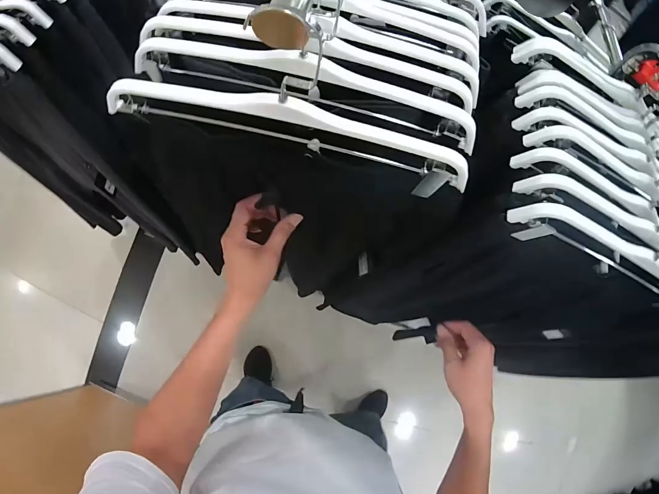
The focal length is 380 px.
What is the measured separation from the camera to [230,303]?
445mm

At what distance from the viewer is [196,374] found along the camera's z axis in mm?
415

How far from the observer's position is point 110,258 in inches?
52.16

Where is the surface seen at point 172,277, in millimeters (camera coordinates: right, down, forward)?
(-606, 124, 1369)

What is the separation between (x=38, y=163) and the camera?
2.166 ft

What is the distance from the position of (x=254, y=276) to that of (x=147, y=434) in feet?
0.788

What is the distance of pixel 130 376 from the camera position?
1.282 m

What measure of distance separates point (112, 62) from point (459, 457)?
77.2 centimetres

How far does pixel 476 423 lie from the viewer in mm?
430

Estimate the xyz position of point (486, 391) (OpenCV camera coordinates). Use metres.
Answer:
(0.218, 0.193, 0.449)

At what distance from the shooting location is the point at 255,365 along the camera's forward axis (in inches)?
53.61

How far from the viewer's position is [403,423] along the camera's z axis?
3095mm

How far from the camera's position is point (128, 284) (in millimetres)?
1333

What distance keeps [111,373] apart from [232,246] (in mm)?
1218

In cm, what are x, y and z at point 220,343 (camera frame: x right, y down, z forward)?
(-13.1, 12.0, 43.7)
